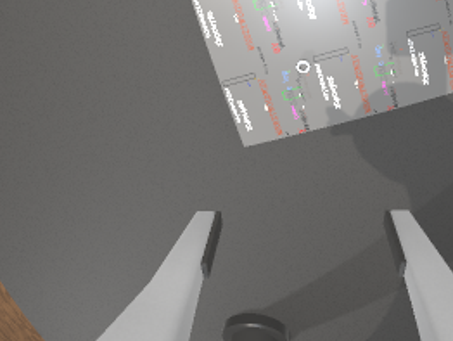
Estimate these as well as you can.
From where the camera sits, does the spot at (249, 120) lie nearer than the spot at (80, 281)?
A: Yes B: No
Answer:
A: Yes
how far away is the book near (344, 32) from the camera in this shot
A: 0.27 m B: 0.45 m C: 0.15 m
Answer:
A: 0.27 m
Determine whether the spot at (315, 109) or the spot at (77, 84) is closer to the camera.
A: the spot at (315, 109) B: the spot at (77, 84)
Answer:
A: the spot at (315, 109)
What distance separates the spot at (75, 118) from the camera?
A: 0.38 m B: 0.59 m
Answer:
A: 0.38 m
How far does the spot at (279, 234) lie from the point of view of this shot?
A: 0.41 m B: 0.77 m C: 2.74 m D: 1.45 m
Answer:
A: 0.41 m
Next, the distance between the spot at (77, 84) and the book near (344, 32).
A: 0.17 m B: 0.26 m
Answer:
B: 0.26 m
In this picture, how far from the camera is the spot at (365, 106)?
A: 0.54 m B: 0.29 m C: 0.16 m D: 0.09 m
Answer:
B: 0.29 m
